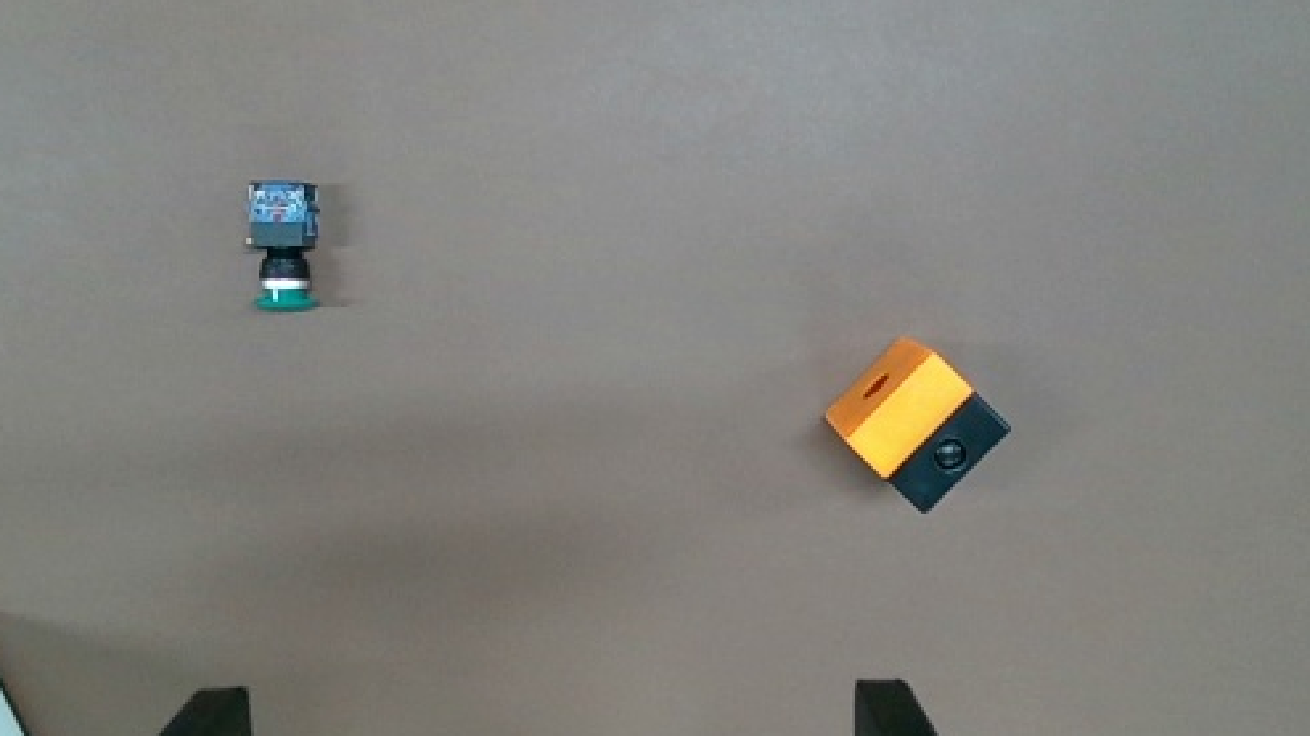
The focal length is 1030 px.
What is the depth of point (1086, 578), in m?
0.669
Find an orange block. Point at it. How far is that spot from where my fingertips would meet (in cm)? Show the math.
Where the fingertips would meet: pixel (555, 700), depth: about 16.4 cm
Orange block: pixel (901, 401), depth: about 58.5 cm
Ahead = object depth - fingertip depth = 58.5 - 16.4 = 42.1 cm
Right of the fingertips: about 17.0 cm
Down from the fingertips: about -1.8 cm
Straight-line distance = sqrt(ahead^2 + right^2 + down^2) = sqrt(42.1^2 + 17.0^2 + (-1.8)^2) = 45.4 cm
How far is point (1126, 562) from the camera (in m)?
0.667
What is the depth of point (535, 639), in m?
0.681
